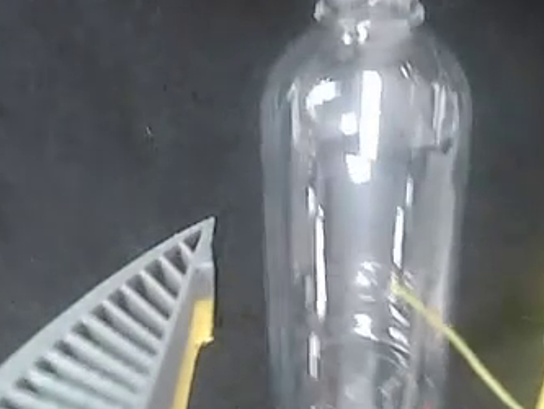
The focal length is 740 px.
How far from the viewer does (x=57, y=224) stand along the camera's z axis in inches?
7.06

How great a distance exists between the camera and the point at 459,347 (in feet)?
0.67

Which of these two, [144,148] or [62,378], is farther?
[144,148]

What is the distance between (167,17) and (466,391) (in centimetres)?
13.5

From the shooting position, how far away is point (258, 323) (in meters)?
0.20

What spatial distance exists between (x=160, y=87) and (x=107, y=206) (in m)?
0.03

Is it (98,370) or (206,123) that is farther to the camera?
(206,123)

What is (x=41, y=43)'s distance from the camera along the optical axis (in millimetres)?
157

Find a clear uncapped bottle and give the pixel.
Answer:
(366, 242)

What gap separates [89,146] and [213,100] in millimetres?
30

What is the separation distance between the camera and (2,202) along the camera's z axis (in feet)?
0.57

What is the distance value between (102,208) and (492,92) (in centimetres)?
9.5

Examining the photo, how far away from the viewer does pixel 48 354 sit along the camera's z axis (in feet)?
0.33

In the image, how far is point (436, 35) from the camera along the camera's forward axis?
0.526ft

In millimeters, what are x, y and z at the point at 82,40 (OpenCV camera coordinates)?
(-40, -35, 157)

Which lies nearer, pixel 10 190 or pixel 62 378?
pixel 62 378

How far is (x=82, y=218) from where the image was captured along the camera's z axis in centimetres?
17.9

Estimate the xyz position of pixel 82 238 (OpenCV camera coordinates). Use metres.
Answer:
(-0.045, 0.008, 0.181)
